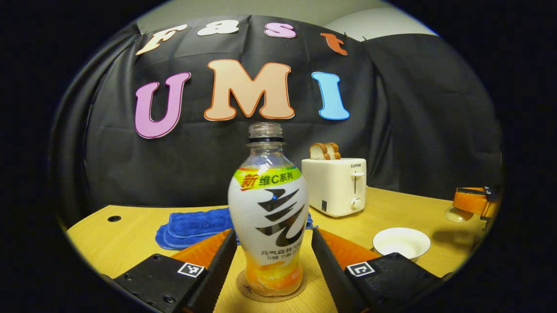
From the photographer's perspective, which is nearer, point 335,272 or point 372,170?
point 335,272

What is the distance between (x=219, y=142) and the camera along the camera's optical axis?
23.29 inches

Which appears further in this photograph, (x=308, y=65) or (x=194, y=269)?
(x=308, y=65)

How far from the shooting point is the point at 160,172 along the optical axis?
1.696 feet

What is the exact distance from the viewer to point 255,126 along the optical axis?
0.116 metres

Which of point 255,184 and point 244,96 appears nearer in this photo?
point 255,184

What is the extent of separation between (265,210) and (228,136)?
1.829 ft

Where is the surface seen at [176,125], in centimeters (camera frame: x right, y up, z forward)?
(-42.2, 15.4, 53.5)

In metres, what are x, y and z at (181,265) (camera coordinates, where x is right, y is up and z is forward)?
(-0.059, -0.073, 0.056)

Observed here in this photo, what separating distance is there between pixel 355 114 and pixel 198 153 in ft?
2.673

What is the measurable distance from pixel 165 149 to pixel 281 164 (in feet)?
2.071

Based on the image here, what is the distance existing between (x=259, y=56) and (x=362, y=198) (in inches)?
32.23

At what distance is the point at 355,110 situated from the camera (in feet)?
2.495

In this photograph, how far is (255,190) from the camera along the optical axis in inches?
3.88

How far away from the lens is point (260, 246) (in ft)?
0.329

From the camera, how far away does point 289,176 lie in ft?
0.352

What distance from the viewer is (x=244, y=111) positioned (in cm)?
60.3
